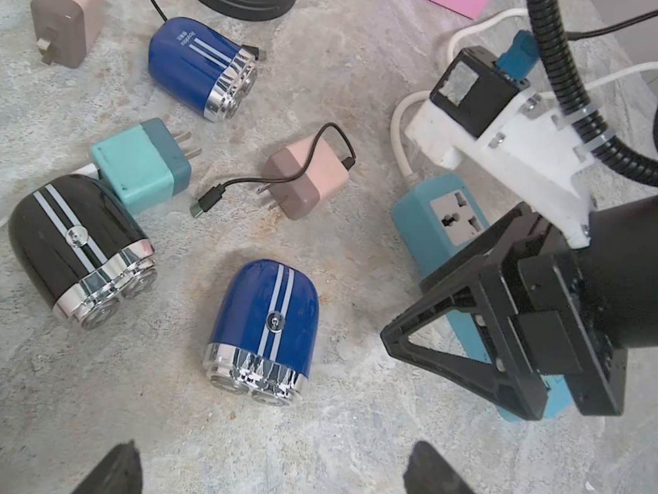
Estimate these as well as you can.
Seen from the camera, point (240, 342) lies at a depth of 21.2 centimeters.
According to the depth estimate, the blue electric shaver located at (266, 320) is 22.0 centimeters from the camera.
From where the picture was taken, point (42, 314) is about 19.7 centimeters away.
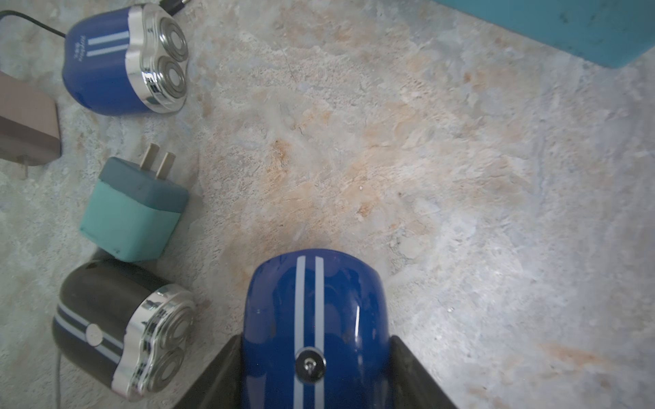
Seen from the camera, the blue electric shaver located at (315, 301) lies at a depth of 7.4 centimeters.
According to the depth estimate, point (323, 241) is 12.8 centimeters from the camera.
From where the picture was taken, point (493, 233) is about 11.8 centimeters away.
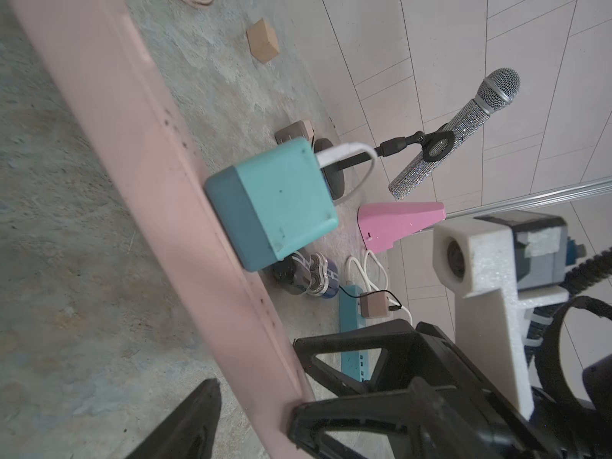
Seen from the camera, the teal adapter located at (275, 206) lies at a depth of 9.7 centimeters.
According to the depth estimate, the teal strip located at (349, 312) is 41.5 centimeters from the camera.
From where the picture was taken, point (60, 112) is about 14.8 centimeters away.
